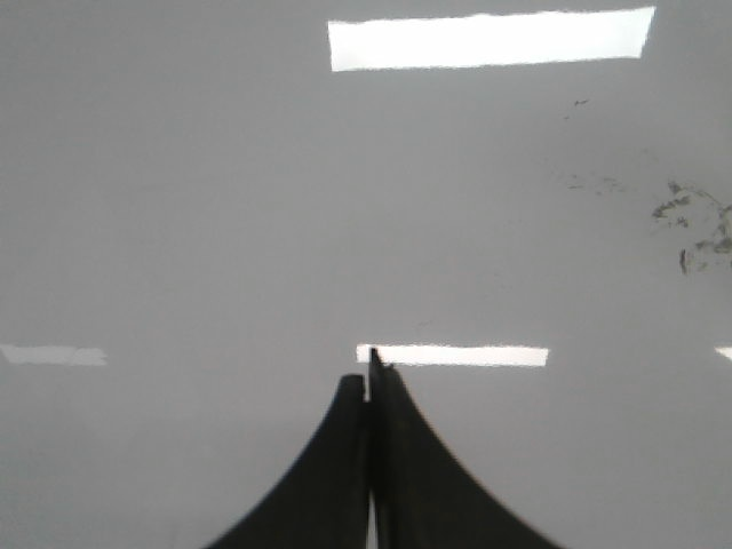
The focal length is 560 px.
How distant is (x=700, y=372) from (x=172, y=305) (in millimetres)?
319

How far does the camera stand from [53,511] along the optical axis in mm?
339

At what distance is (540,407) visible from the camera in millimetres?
330

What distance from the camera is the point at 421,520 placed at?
0.07m

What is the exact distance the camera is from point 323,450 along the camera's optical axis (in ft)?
0.27

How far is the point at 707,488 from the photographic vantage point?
314mm

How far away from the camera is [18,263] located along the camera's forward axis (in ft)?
1.24

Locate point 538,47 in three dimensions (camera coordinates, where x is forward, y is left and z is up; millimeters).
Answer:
(375, -116, 141)

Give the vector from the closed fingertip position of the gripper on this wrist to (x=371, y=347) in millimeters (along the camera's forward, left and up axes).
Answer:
(228, -2, -21)

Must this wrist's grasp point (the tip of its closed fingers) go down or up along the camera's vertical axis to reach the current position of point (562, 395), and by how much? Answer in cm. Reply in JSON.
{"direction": "down", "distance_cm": 4.6}

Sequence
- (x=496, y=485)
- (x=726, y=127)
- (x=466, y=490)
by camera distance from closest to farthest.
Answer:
(x=466, y=490), (x=496, y=485), (x=726, y=127)

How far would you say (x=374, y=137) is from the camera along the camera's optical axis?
0.37m

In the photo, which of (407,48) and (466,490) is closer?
(466,490)

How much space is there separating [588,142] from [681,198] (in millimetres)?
65

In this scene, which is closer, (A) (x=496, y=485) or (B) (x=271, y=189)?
(A) (x=496, y=485)

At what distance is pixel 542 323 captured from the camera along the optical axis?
33.9 centimetres

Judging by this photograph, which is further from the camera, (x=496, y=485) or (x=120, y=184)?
(x=120, y=184)

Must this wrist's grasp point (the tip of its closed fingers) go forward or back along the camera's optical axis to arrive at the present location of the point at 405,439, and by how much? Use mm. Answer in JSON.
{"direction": "back", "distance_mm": 31}

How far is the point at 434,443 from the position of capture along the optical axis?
86mm

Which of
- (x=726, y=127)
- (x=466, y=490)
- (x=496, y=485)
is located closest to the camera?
(x=466, y=490)

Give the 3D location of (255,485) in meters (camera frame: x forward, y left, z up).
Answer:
(0.333, 0.063, -0.132)

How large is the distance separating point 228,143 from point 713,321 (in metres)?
0.32

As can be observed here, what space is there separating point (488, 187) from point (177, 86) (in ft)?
0.73

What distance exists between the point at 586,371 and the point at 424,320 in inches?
3.84

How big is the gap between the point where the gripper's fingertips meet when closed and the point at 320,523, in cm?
5.2

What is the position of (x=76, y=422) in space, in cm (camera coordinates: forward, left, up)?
(35.0, 17.6, -9.9)

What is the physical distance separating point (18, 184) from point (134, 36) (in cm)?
13.0
